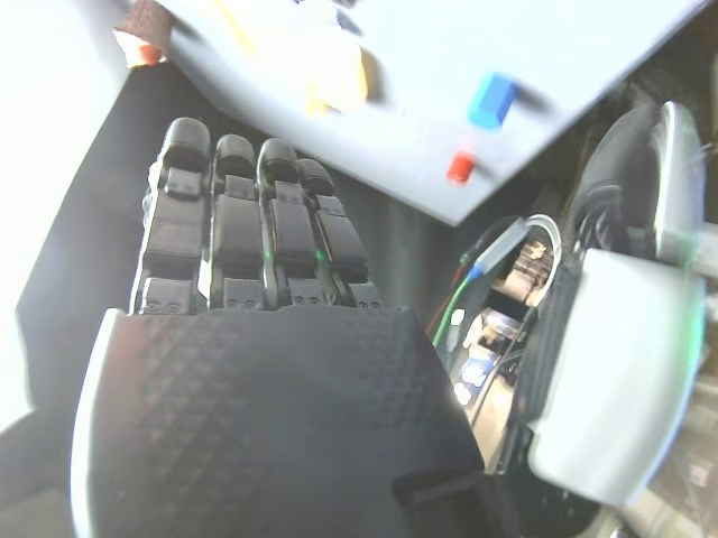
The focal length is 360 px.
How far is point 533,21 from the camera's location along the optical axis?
0.230m

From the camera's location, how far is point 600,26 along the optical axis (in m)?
0.212

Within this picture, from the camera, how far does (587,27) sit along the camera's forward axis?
8.54 inches

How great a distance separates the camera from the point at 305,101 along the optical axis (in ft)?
1.675

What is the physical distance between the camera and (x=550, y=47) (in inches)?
9.60

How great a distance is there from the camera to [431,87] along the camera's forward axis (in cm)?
35.3

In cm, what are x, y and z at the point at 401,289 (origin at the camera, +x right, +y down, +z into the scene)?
(9.3, 2.5, 86.7)

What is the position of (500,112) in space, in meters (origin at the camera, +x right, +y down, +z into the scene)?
(0.117, -0.142, 0.298)

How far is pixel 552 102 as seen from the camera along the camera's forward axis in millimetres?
297

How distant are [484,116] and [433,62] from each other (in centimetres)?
7.0

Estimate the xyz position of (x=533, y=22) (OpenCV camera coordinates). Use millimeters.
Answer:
(115, -173, 230)

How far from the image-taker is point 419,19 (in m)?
0.270

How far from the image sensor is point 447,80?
1.087 ft
